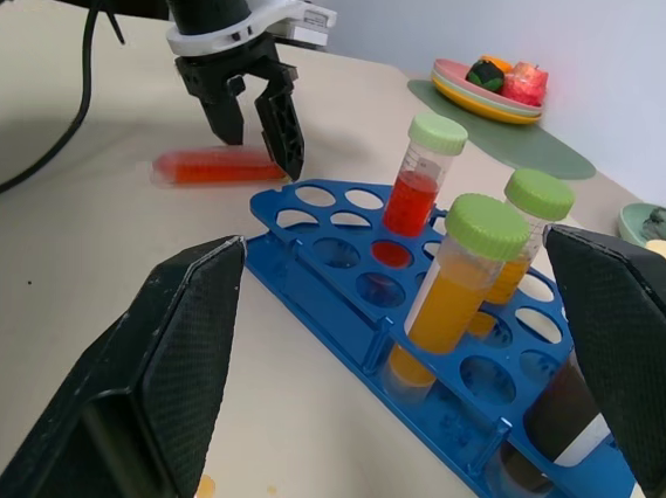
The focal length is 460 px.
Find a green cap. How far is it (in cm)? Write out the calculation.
Pixel: (489, 228)
Edges: (451, 209), (522, 245)
Span in pixels = √((522 - 451)² + (245 - 209)²) = 80 px
Physical span ≈ 3.2 cm
Depth = focal length · physical span / span in pixels = 460 · 3.2 / 80 = 18.4 cm
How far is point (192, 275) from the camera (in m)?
0.074
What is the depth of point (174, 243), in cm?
29.3
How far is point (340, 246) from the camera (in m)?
0.279
